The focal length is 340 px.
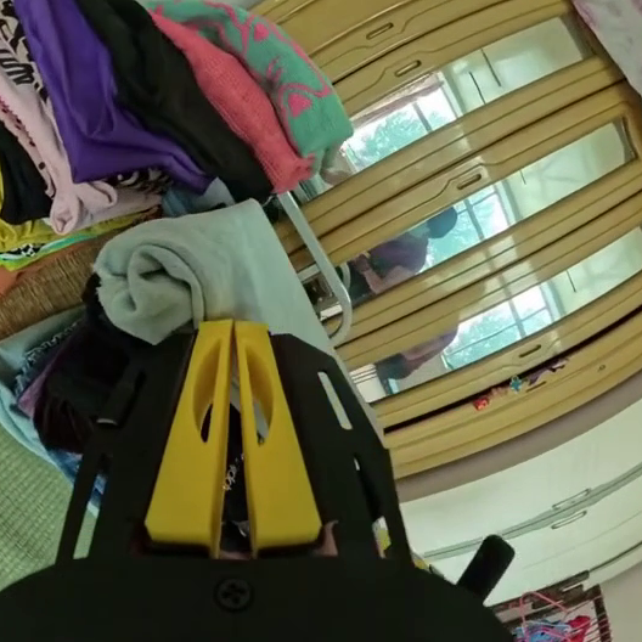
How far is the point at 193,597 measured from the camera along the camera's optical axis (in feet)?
0.14

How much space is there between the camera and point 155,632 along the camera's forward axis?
0.03 meters

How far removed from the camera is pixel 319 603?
4.5 centimetres

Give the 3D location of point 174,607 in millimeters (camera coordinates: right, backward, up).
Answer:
(-20, -39, -45)

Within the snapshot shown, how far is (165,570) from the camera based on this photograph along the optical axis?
0.04 m

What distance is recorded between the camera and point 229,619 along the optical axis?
4.0 centimetres

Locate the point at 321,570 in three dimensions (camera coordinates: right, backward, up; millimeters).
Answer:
(2, -50, -42)

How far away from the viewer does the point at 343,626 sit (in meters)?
0.04

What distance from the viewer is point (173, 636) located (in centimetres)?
3.5

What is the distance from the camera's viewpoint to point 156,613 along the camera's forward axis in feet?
0.12

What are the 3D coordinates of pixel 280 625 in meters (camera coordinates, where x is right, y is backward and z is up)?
(-0.003, -0.041, -0.047)

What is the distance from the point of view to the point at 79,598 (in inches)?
1.35
